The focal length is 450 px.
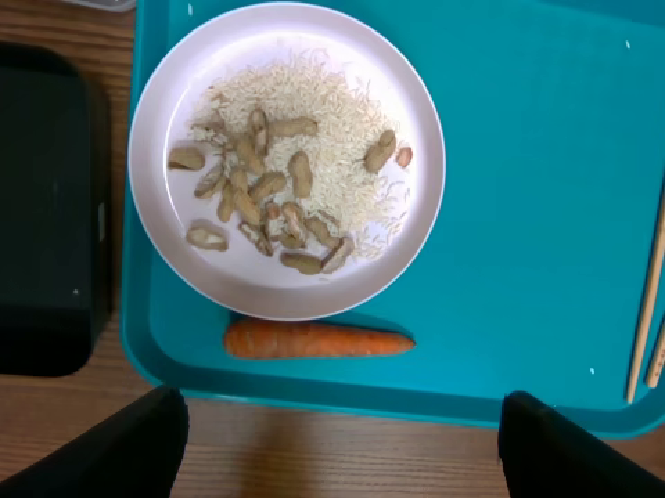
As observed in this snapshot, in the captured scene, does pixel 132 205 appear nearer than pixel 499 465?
Yes

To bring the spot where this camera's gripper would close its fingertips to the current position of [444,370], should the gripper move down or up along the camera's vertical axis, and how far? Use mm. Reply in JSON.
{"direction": "down", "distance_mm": 56}

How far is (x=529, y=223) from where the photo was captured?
30.6 cm

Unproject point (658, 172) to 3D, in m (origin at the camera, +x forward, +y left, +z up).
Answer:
(0.301, -0.225, 0.053)

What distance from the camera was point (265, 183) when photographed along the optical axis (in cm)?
26.8

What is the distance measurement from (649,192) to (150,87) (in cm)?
32.9

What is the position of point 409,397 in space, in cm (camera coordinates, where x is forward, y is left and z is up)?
(33.4, -5.7, -11.1)

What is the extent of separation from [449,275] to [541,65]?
148mm

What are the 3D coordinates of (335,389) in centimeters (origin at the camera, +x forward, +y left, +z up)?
(32.9, -0.3, -10.3)

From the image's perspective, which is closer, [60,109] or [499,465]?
[60,109]

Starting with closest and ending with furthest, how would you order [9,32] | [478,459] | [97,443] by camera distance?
[97,443]
[9,32]
[478,459]

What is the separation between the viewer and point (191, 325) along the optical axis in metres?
0.312

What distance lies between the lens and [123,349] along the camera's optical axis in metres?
0.313

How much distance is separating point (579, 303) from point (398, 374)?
0.468 ft

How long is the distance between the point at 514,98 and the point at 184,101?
0.204 meters

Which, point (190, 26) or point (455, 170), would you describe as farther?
point (455, 170)

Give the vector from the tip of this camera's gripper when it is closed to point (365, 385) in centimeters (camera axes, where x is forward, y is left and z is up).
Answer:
(23.7, -2.3, -6.7)

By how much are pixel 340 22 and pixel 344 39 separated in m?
0.010

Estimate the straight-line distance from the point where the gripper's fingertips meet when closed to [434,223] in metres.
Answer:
0.204

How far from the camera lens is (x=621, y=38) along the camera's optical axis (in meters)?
0.278

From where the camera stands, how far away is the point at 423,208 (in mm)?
285

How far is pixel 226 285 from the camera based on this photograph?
29.2cm

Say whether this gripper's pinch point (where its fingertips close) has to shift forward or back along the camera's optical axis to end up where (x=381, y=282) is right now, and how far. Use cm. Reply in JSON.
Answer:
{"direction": "forward", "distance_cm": 19.6}

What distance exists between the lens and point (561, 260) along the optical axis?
1.030 ft

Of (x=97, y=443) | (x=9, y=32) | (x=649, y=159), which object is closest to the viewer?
(x=97, y=443)

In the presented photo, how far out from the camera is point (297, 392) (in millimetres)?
324

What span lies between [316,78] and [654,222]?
0.255 meters
